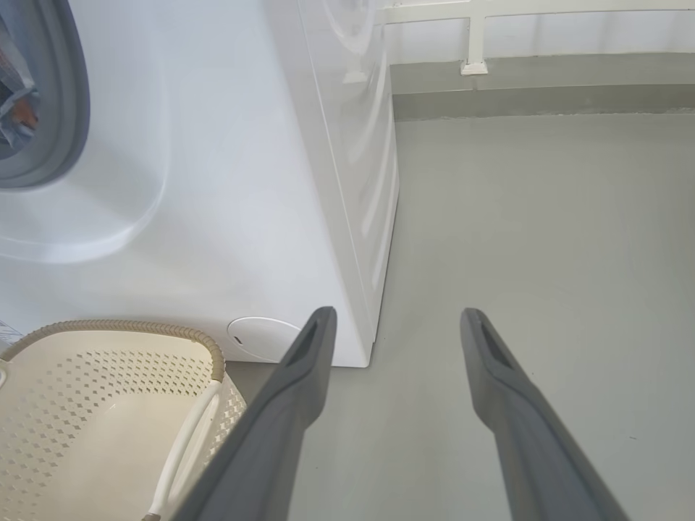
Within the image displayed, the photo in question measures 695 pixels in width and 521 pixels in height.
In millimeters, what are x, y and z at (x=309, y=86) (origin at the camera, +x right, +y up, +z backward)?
(-24, 112, -244)

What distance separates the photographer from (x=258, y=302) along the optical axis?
14.49 inches

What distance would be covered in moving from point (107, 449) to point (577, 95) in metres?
1.111

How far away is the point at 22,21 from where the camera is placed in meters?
0.236

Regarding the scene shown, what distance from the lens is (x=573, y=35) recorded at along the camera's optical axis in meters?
0.913

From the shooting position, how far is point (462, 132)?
34.03 inches

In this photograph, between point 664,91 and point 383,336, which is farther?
point 664,91

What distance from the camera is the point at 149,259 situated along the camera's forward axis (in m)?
0.353

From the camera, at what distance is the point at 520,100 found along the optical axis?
856 mm

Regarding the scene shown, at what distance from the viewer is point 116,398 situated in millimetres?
508

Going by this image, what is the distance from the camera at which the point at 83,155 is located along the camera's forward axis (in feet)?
1.007

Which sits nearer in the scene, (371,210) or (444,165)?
(371,210)

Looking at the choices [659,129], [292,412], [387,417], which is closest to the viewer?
[292,412]

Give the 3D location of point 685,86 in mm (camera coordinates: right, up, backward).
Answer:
(755, 396, -731)

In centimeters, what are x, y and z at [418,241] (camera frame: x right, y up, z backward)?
(12.3, 3.3, -61.3)

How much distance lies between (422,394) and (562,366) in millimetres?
172

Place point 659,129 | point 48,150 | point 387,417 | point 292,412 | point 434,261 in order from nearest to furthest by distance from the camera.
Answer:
point 292,412 < point 48,150 < point 387,417 < point 434,261 < point 659,129

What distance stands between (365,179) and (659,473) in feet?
1.379

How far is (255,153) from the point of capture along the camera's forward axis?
0.811ft

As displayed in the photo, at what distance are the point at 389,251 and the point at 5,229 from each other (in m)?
0.468

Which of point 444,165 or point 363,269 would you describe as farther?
point 444,165

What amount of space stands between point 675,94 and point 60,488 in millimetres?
1313

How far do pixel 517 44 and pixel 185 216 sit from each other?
1041mm
